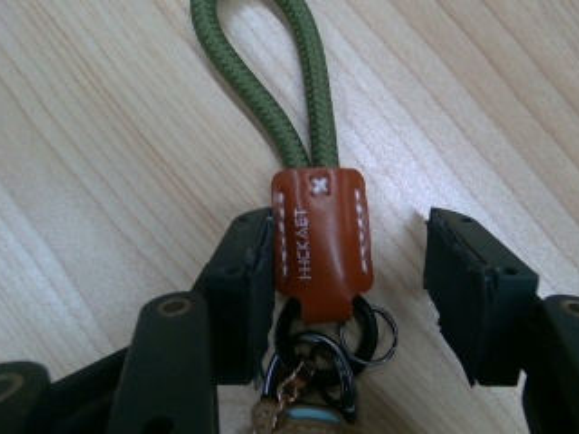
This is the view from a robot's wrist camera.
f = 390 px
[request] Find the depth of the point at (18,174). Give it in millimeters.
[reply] 117 millimeters
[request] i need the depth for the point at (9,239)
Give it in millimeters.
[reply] 116 millimeters
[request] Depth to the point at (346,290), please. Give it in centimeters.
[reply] 9.9 centimeters
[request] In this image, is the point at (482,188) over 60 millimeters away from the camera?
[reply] Yes
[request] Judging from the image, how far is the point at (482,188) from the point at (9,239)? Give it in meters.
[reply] 0.134 meters
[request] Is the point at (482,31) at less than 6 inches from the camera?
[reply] Yes
